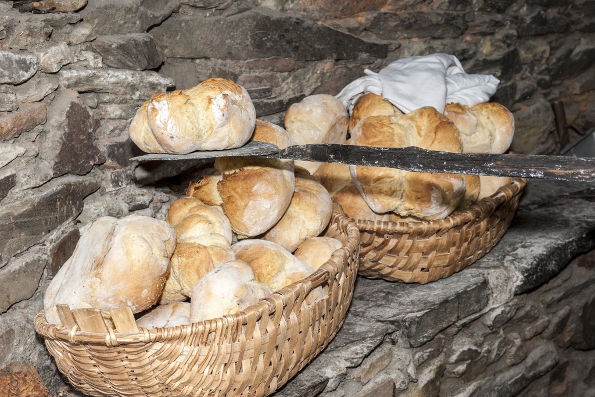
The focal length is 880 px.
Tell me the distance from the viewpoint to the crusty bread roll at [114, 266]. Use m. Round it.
1.43 m
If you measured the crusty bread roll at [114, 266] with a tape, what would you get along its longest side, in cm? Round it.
25 cm
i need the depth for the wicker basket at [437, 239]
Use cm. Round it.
175 cm
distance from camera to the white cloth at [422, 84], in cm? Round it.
194 cm
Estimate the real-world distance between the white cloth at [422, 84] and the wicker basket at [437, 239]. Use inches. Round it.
15 in
